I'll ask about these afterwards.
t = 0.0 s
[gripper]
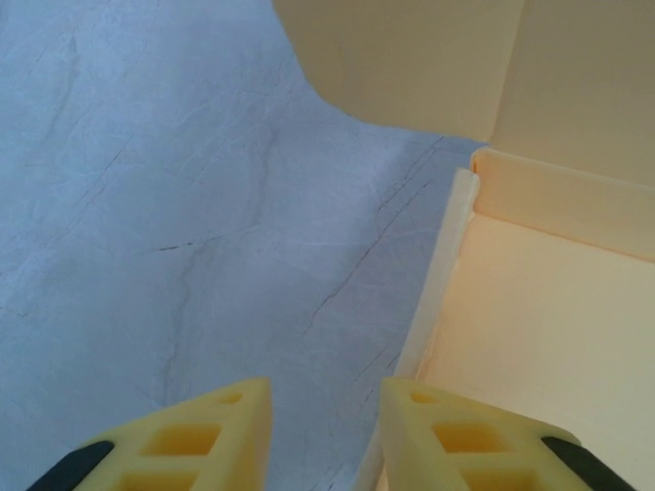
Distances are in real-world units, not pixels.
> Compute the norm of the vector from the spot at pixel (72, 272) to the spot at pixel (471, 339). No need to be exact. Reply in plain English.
Best guess: 7 in.
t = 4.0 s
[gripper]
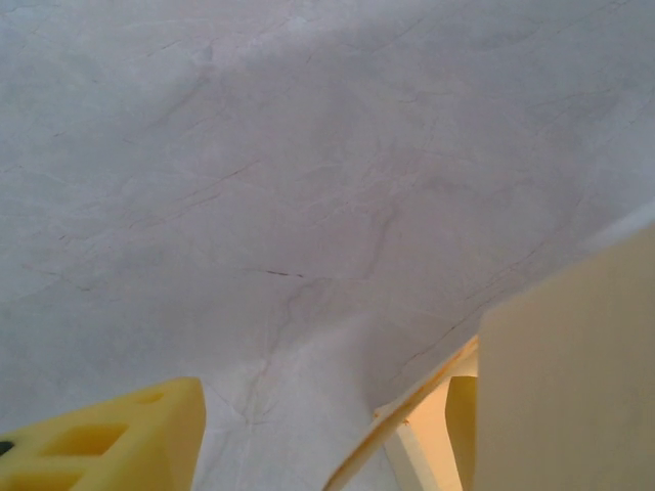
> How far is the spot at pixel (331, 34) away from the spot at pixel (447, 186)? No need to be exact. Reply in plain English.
It's about 5 in.
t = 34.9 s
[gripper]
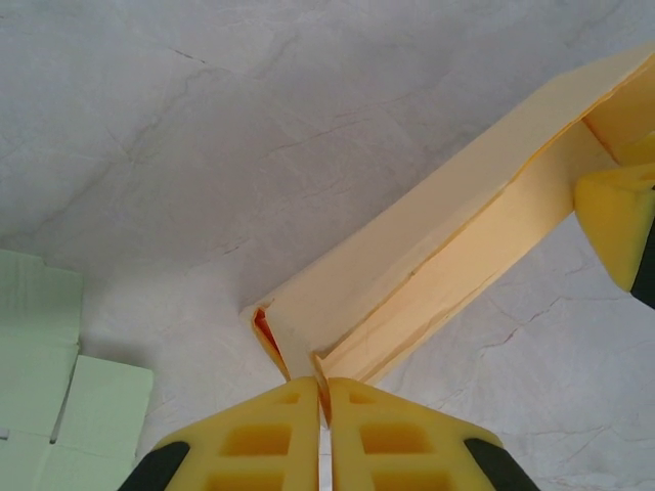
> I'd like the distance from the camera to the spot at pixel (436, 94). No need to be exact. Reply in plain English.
Roughly 10 in.
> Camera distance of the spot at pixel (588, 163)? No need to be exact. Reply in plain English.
Close to 6 in.
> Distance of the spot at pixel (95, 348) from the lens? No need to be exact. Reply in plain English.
About 8 in.
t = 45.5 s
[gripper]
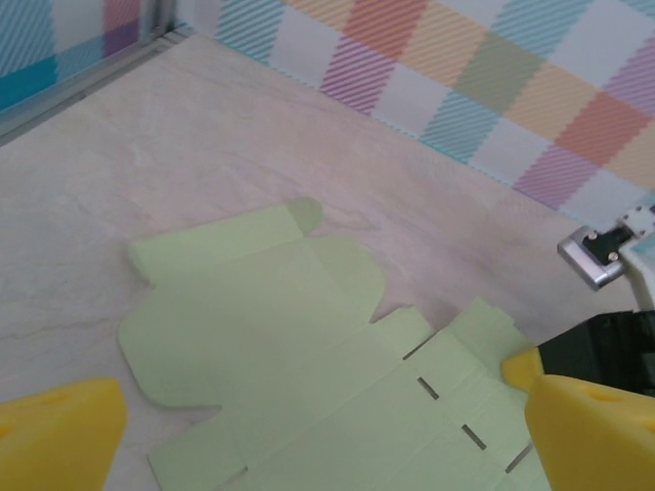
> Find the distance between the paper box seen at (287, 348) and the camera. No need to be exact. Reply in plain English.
12 in, roughly.
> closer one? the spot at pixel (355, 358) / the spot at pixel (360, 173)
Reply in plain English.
The spot at pixel (355, 358), by the look of it.
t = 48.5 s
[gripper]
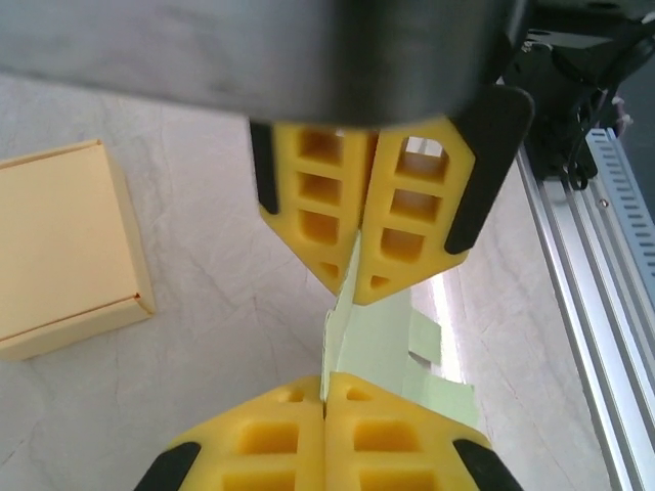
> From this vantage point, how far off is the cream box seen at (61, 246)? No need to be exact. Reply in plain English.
Approximately 12 in.
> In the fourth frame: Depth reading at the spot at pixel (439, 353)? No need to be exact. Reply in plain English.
It's roughly 14 in from the lens.
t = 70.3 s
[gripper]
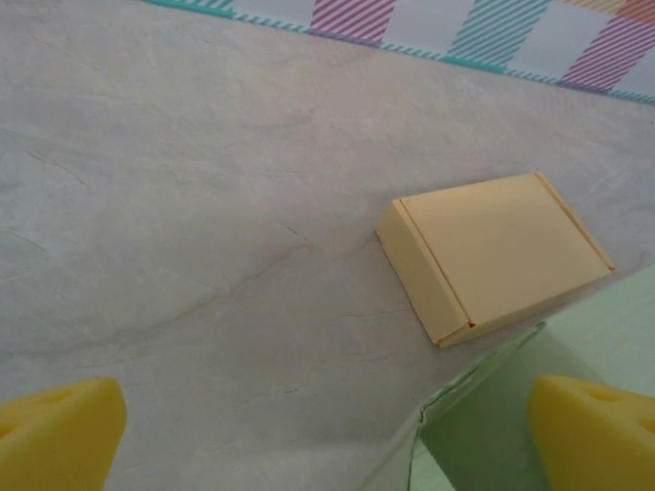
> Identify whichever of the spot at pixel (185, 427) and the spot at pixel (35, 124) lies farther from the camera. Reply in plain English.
It's the spot at pixel (35, 124).
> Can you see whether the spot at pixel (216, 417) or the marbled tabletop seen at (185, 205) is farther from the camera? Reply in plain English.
That would be the marbled tabletop seen at (185, 205).
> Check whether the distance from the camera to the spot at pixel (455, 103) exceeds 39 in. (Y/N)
N
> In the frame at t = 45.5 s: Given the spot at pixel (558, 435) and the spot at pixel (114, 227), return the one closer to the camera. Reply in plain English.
The spot at pixel (558, 435), I think.
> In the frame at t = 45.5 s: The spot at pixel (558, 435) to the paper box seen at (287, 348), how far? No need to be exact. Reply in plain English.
Looks like 9 in.
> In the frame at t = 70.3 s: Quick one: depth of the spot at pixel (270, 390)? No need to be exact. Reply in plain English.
The camera is 9 in from the spot at pixel (270, 390).
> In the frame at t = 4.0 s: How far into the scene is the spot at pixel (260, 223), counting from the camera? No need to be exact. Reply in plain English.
Its depth is about 8 in.
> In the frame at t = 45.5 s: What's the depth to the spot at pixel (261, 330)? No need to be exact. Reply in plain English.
I'd say 12 in.
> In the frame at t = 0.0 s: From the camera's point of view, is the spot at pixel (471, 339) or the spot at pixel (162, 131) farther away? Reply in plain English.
The farther one is the spot at pixel (162, 131).
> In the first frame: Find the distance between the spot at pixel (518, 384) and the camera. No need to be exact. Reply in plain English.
It's about 5 in away.
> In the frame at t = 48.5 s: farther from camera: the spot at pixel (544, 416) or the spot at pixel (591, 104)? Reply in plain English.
The spot at pixel (591, 104) is the more distant one.
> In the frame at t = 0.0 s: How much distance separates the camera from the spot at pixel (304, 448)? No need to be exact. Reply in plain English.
Somewhere near 6 in.
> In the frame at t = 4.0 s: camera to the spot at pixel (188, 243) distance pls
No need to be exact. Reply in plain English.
It's roughly 8 in from the lens.
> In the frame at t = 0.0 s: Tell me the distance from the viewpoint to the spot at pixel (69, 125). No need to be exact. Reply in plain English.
The depth is 8 in.
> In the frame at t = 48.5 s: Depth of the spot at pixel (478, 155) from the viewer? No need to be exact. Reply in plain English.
Roughly 3 in.
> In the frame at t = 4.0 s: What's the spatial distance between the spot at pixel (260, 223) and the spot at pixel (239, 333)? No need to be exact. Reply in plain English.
It's about 2 in.
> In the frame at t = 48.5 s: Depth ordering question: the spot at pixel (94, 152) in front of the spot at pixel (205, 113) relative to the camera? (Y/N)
Y
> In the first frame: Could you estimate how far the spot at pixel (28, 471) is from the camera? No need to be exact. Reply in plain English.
Approximately 7 in.
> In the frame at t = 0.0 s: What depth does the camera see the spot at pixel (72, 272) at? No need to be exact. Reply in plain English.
Estimated at 8 in.
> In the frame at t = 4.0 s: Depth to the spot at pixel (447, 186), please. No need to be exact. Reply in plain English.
Roughly 8 in.
